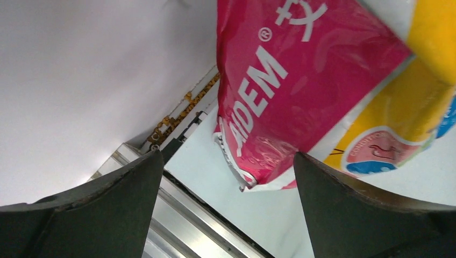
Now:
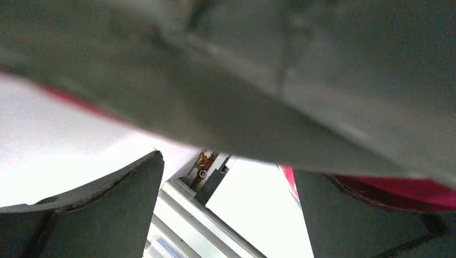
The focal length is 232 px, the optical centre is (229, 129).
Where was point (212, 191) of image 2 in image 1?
[168, 157]
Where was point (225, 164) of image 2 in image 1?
[183, 134]
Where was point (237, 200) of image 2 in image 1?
[196, 162]
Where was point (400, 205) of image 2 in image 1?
on the gripper
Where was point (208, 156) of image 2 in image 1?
[164, 130]
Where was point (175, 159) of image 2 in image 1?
[138, 121]
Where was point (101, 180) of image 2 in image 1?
on the gripper
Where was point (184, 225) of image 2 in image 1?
hidden
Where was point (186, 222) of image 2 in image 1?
hidden
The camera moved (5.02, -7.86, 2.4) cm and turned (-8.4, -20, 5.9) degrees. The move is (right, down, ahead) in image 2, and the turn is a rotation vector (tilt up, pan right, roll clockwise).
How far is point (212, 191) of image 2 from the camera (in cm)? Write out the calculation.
Same point in image 1: (168, 157)
Lens distortion: small
Without the rotation = (168, 157) rotated by (8.4, 20, -5.9) degrees = (252, 124)
Parallax in y = 124 - 191 = -67 px
Pixels from centre = 124 - 129 = -5 px
Depth = (focal length · move down - pixels from centre · move ahead) / parallax = (232 · (-7.86) - (-5) · 2.4) / (-67) = (-1823.52 - (-12)) / (-67) = -1811.52 / (-67) = 27.0 cm
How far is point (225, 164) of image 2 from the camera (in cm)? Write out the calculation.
Same point in image 1: (183, 134)
Lens distortion: small
Without the rotation = (183, 134) rotated by (8.4, 20, -5.9) degrees = (264, 100)
Parallax in y = 100 - 164 = -64 px
Pixels from centre = 100 - 129 = -29 px
Depth = (focal length · move down - pixels from centre · move ahead) / parallax = (232 · (-7.86) - (-29) · 2.4) / (-64) = (-1823.52 - (-69.6)) / (-64) = -1753.92 / (-64) = 27.4 cm
